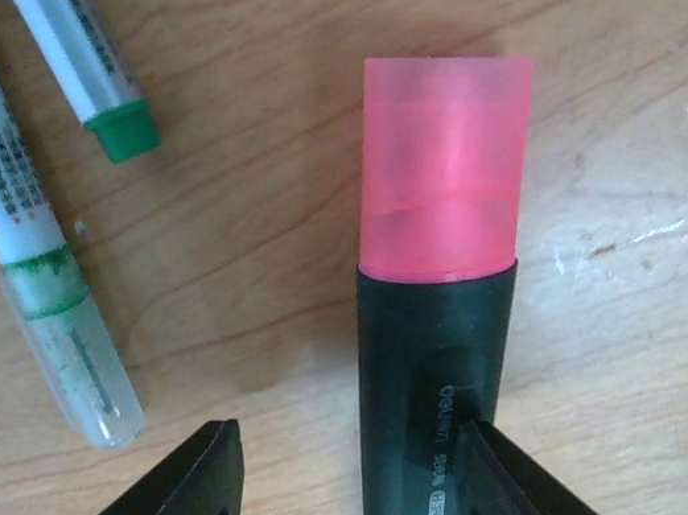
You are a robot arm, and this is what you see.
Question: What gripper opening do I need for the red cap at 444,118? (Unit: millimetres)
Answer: 24mm

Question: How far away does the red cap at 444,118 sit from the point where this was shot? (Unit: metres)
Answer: 0.072m

